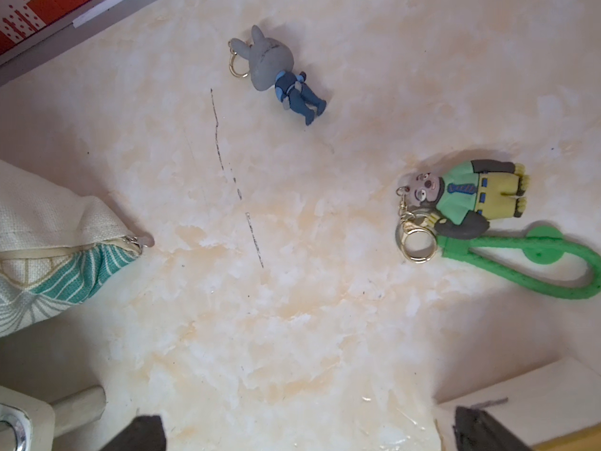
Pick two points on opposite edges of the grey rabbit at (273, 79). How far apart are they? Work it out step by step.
Physical size ≈ 3.0 cm
Endpoints: (258, 90), (292, 66)
Size in the image = √((292 − 258)² + (90 − 66)²) = 42 px
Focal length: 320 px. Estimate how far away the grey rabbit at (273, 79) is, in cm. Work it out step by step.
Distance = focal length × physical size ÷ size in the image = 320 × 3.0 ÷ 42 = 22.9 cm
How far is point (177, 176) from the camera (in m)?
0.271
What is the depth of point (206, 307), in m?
0.256
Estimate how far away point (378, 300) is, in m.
0.222
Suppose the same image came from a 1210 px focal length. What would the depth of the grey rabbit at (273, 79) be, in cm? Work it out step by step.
Distance = focal length × physical size ÷ size in the image = 1210 × 3.0 ÷ 42 = 86.4 cm
